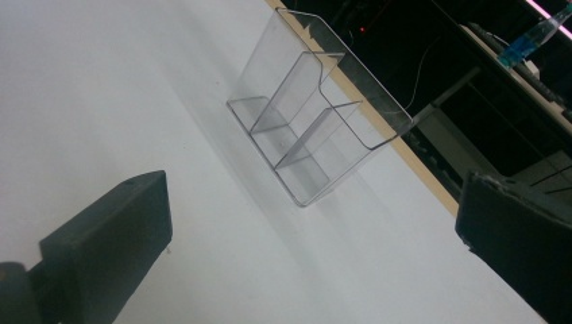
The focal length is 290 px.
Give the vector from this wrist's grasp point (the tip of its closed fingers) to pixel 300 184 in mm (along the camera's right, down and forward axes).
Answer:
(4, 13, 134)

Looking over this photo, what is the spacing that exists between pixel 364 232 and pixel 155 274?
186mm

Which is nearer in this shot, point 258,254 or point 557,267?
point 557,267

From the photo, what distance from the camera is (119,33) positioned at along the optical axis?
0.869 ft

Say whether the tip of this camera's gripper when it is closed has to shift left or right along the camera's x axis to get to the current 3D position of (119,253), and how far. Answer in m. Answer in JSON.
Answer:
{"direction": "left", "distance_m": 0.046}

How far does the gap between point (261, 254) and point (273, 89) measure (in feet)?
0.420

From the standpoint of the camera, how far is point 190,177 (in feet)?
0.705

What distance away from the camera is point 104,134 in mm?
199

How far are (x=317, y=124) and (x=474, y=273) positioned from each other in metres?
0.274

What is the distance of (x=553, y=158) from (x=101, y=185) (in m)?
1.876

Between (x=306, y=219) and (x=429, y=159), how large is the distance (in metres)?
1.884

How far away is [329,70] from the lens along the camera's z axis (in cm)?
25.9

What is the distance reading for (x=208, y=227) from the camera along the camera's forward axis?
19.9cm

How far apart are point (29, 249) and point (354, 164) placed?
0.190 m

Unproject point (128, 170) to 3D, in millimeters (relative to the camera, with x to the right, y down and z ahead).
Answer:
(-103, 6, 193)

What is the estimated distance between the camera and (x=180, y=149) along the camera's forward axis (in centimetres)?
22.4

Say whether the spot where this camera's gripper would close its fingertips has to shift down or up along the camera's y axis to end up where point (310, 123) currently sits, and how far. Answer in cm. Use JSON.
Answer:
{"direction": "up", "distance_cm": 3.5}

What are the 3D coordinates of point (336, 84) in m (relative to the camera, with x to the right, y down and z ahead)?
(0.046, -0.069, 0.263)

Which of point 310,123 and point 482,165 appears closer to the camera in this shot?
point 310,123

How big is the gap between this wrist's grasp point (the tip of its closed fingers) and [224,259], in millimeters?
110

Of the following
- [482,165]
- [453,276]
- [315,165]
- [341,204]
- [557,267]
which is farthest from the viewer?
[482,165]

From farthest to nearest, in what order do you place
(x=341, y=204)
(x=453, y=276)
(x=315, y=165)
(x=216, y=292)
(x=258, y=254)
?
(x=453, y=276)
(x=341, y=204)
(x=315, y=165)
(x=258, y=254)
(x=216, y=292)

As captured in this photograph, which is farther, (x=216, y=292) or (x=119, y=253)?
(x=216, y=292)

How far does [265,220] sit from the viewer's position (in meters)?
0.227

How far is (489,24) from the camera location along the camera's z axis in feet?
4.399

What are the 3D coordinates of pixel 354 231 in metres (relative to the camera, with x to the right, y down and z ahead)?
(0.063, 0.065, 0.271)

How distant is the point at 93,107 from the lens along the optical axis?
20.7cm
